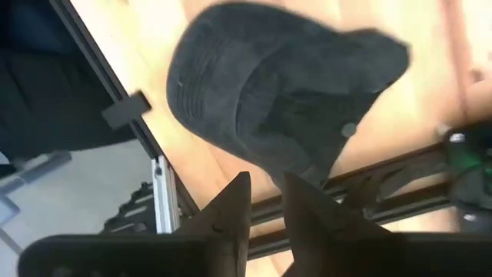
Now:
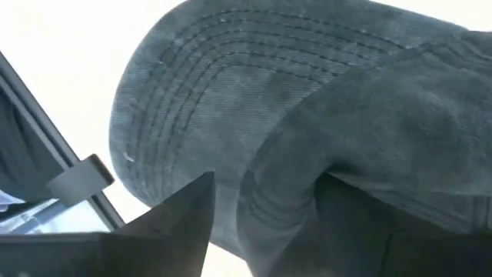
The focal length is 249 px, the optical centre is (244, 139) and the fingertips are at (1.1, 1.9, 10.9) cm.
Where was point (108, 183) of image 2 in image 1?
[148, 109]
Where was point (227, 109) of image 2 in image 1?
[235, 57]
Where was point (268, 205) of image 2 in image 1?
[258, 99]
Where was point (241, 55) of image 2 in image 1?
[242, 33]
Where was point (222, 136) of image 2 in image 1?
[232, 70]
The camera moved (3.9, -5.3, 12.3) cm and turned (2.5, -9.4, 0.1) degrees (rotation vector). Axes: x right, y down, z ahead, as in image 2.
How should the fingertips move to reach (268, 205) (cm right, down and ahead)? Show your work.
In image 1: (258, 99)
Lens distortion: small
Without the rotation = (258, 99) rotated by (-2.5, 9.4, -0.1) degrees = (299, 109)
Parallax in y = 109 - 205 = -96 px
Pixels from centre = 109 - 139 = -30 px
Depth = (focal length × move down - pixels from centre × move ahead) / parallax = (249 × (-5.3) - (-30) × 12.3) / (-96) = (-1319.7 - (-369)) / (-96) = -950.7 / (-96) = 9.9 cm
Right of the camera = (x - centre x) × depth / focal length = (268 - 244) × 9.9 / 249 = 1.0 cm
Down from the camera = (y - centre y) × depth / focal length = (205 - 139) × 9.9 / 249 = 2.6 cm
Offset = (right, down, depth) - fingertips = (1.0, 2.6, 9.9) - (1.1, 1.9, 10.9) = (-0.1, 0.7, -1.0) cm
Would closing now pinch that exact spot? yes
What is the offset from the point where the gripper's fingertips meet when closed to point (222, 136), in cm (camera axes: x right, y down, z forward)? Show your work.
In image 1: (232, 70)
Lens distortion: small
Without the rotation = (232, 70) rotated by (-2.5, 9.4, -0.1) degrees = (273, 81)
Parallax in y = 81 - 136 = -55 px
Pixels from centre = 81 - 139 = -58 px
Depth = (focal length × move down - pixels from centre × move ahead) / parallax = (249 × (-5.3) - (-58) × 12.3) / (-55) = (-1319.7 - (-713.4)) / (-55) = -606.3 / (-55) = 11.0 cm
Right of the camera = (x - centre x) × depth / focal length = (222 - 244) × 11.0 / 249 = -1.0 cm
Down from the camera = (y - centre y) × depth / focal length = (136 - 139) × 11.0 / 249 = -0.1 cm
Offset = (right, down, depth) - fingertips = (-1.0, -0.1, 11.0) - (1.1, 1.9, 10.9) = (-2.1, -2.0, 0.1) cm
Would closing now pinch that exact spot? no
